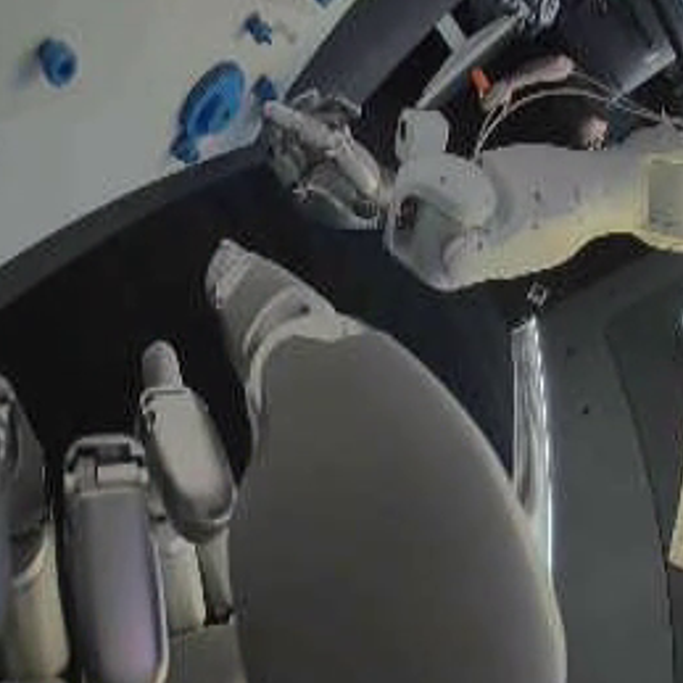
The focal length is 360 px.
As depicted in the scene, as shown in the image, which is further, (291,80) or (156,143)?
(291,80)

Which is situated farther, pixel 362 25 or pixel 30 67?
pixel 362 25

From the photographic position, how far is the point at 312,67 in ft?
1.227

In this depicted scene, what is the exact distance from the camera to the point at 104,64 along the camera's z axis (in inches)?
5.24

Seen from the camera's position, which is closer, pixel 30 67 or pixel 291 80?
pixel 30 67

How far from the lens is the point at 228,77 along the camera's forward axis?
0.768ft

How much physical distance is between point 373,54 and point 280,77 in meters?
0.232

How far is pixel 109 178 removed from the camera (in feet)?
0.700

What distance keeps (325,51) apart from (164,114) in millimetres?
221

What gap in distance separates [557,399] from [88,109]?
231.8 centimetres

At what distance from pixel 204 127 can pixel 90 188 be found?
9.6 centimetres

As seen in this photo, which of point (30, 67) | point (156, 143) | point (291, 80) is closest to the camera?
point (30, 67)

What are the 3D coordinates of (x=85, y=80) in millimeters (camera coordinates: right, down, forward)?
(-116, -110, 129)

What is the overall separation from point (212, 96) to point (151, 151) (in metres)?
0.059

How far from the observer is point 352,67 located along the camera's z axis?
0.477 m

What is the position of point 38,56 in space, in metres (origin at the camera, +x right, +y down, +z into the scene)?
(-0.110, -0.099, 0.092)

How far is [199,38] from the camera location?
18.7cm

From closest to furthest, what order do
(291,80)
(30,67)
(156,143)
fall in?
(30,67) → (156,143) → (291,80)

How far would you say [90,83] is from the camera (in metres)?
0.134

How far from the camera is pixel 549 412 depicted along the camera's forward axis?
1929 mm

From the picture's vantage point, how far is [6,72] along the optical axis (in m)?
0.082

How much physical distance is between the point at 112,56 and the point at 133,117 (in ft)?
0.196

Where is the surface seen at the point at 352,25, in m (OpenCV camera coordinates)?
(0.025, -0.283, 0.350)
